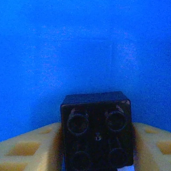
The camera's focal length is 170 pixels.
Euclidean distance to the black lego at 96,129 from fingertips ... 0.016 metres
